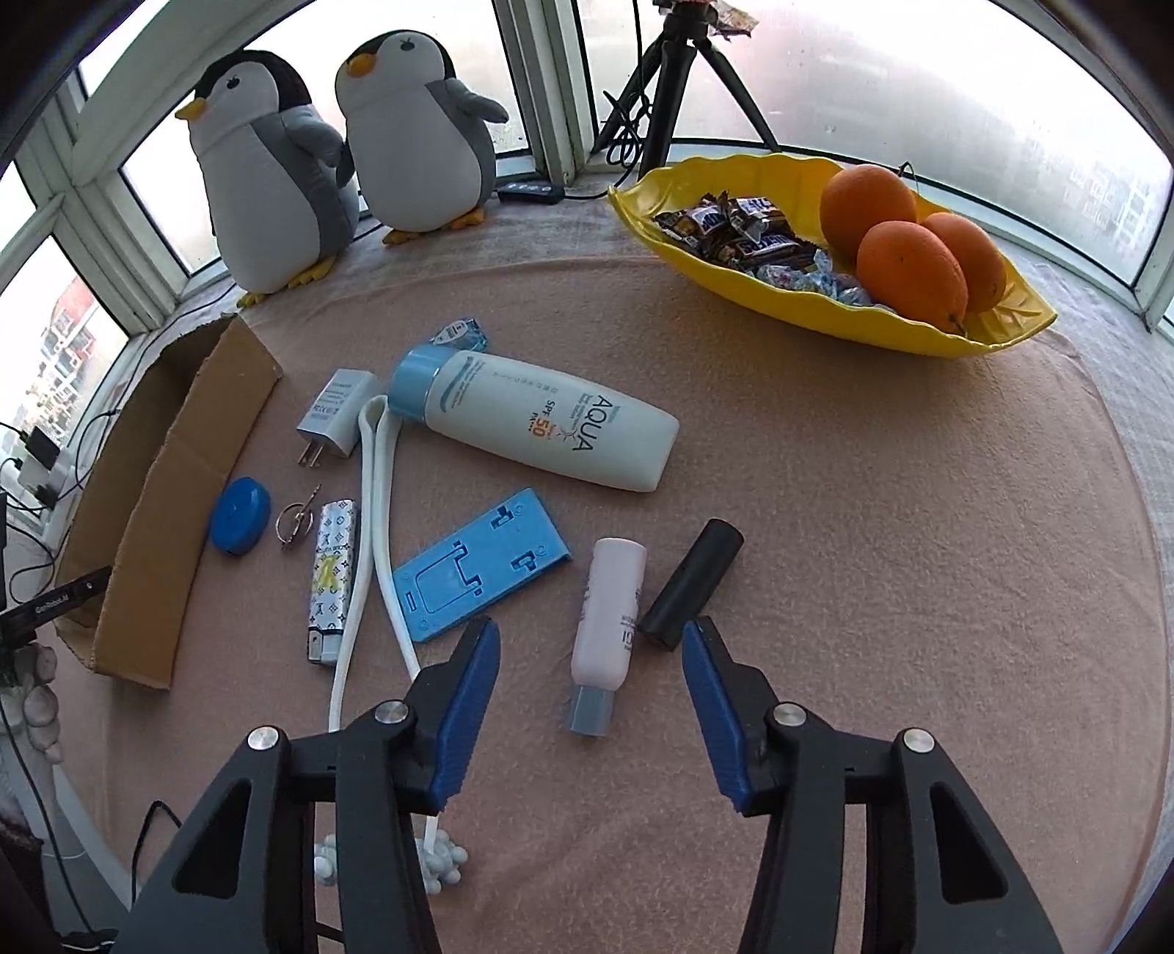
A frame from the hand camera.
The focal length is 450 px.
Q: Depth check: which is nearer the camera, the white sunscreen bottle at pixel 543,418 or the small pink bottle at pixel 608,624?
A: The small pink bottle
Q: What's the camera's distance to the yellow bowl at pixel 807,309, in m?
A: 0.171 m
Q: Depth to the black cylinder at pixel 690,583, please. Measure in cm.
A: 15.9 cm
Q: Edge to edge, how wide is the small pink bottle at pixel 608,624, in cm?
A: 2.0 cm
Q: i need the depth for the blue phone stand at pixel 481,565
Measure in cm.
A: 18.2 cm
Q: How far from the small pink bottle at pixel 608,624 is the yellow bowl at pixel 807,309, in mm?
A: 159 mm
